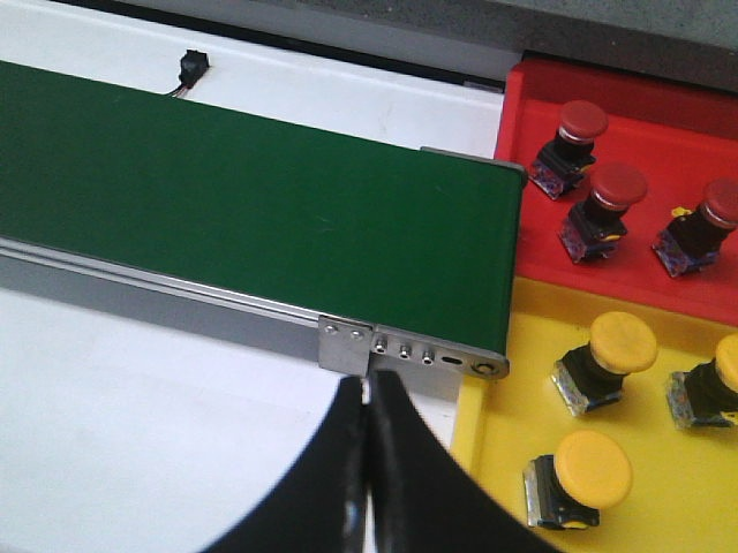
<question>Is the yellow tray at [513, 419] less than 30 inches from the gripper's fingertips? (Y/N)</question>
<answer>Y.</answer>
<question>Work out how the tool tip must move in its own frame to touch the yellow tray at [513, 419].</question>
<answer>Right: 3.6 inches, down: 6.1 inches, forward: 8.5 inches.</answer>
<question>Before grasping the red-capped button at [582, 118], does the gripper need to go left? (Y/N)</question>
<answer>N.</answer>
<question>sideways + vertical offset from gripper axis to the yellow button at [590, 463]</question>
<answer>Right: 4.2 inches, down: 4.8 inches.</answer>
